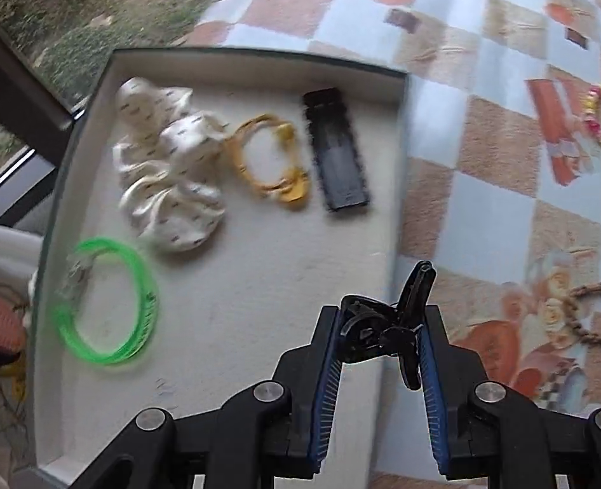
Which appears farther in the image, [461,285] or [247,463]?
[461,285]

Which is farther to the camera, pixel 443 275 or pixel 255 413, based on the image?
pixel 443 275

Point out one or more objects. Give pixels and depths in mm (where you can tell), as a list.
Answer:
- white scrunchie (168, 170): 218 mm
- yellow hair tie (272, 164)
- green bracelet (114, 304)
- flat black clip (336, 154): 234 mm
- white-lined tray (250, 291): 225 mm
- brown bead bracelet (596, 313)

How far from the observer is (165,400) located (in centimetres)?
21.6

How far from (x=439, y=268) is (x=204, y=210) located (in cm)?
14.4

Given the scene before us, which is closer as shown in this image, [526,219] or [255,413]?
[255,413]

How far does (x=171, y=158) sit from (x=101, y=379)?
0.480ft

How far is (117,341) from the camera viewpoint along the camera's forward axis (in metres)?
0.226

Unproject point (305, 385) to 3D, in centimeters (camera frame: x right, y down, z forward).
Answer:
(0.0, 3.1, 8.3)

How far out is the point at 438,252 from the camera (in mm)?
231

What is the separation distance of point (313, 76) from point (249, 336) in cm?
16.4

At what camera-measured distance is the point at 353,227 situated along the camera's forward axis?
230 millimetres

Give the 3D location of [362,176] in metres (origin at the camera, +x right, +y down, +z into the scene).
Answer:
(0.037, -0.041, 0.230)

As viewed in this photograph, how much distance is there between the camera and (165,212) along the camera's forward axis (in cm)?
21.7

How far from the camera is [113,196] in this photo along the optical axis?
24.5 cm

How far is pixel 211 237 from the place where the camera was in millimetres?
233

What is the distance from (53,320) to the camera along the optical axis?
21.9cm

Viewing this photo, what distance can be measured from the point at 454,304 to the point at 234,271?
5.24 inches
